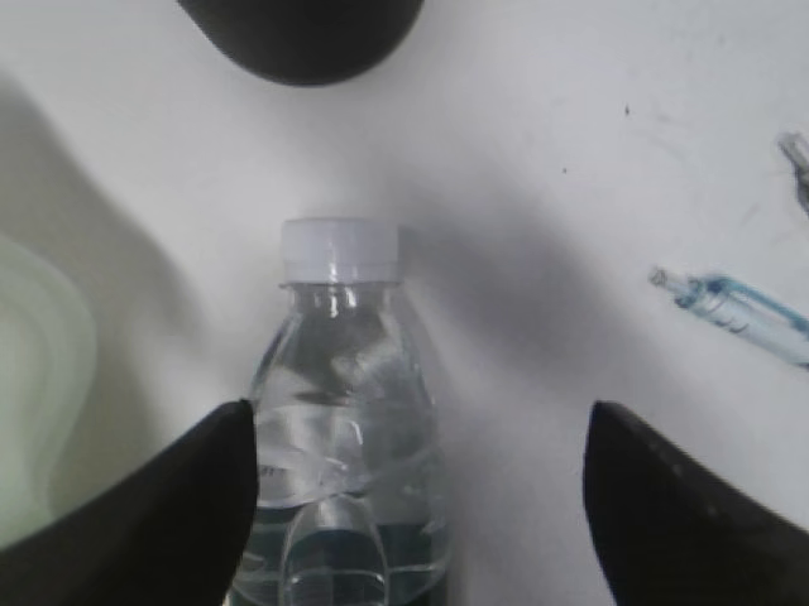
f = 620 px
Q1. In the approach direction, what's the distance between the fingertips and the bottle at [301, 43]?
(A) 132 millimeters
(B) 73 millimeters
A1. B

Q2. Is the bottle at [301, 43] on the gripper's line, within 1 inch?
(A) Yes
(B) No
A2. B

